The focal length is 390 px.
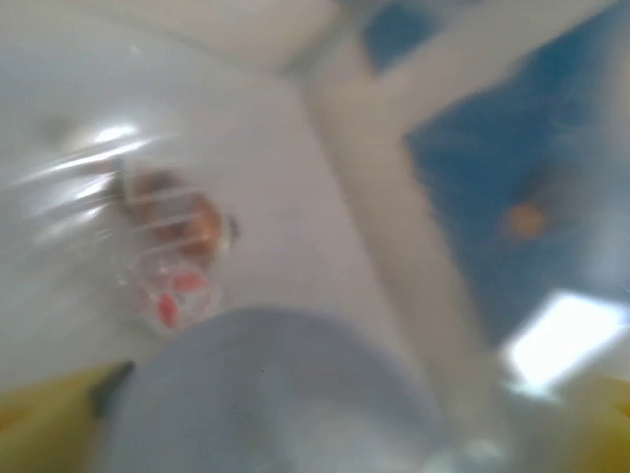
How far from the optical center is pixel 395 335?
67.4 cm

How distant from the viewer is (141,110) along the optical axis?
0.415 m

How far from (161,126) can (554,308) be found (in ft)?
2.068

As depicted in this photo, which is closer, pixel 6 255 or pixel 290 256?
pixel 6 255

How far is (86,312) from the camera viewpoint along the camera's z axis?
0.296 meters

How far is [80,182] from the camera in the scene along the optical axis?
332 millimetres

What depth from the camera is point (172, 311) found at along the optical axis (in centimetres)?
29.2

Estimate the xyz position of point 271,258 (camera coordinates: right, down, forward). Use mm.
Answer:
(-56, 29, 493)

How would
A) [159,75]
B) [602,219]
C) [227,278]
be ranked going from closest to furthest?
[227,278], [159,75], [602,219]

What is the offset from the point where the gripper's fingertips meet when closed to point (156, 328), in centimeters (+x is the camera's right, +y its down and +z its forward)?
(-12.6, 3.7, 20.7)

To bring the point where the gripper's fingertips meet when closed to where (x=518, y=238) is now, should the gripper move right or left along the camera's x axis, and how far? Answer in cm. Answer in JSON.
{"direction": "right", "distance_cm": 32.7}

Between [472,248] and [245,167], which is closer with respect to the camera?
[245,167]

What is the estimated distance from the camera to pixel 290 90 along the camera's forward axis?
714mm

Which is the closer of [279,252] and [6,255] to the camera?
[6,255]

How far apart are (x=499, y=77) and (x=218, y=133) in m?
0.440

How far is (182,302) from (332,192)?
0.433 m

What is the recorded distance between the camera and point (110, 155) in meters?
0.365

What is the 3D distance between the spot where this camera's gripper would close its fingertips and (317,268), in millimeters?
471

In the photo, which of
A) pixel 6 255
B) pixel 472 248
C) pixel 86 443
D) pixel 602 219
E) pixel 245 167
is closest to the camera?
pixel 86 443

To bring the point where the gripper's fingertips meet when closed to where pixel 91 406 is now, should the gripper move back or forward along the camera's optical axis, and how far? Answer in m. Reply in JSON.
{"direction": "back", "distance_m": 0.017}

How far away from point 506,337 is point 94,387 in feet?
2.306

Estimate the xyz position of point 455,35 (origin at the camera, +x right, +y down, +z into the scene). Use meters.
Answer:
(0.226, -0.323, 0.620)

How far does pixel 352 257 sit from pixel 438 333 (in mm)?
225

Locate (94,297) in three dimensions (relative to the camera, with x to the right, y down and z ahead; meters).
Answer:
(-0.176, 0.049, 0.305)

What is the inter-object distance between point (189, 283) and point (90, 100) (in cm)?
21.6

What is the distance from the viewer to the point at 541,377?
0.262 ft

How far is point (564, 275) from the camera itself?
1.965 ft
